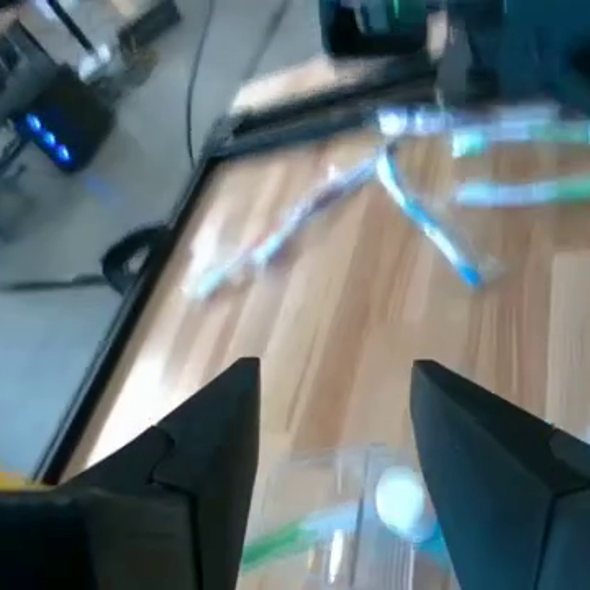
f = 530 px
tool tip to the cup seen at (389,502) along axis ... 9.7cm
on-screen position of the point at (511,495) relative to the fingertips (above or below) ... below
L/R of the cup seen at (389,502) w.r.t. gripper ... right
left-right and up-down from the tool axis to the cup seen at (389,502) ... right by 3.6cm and down by 11.3cm
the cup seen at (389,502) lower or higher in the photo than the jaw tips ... lower
